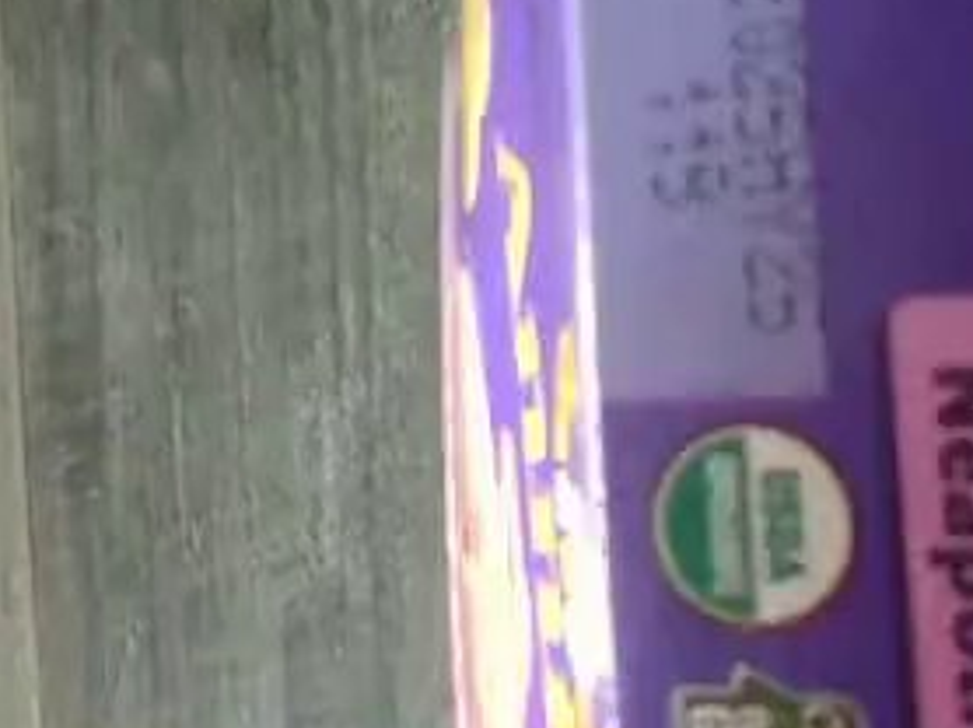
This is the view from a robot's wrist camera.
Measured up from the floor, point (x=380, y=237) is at 0 millimetres.
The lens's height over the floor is 488 millimetres.
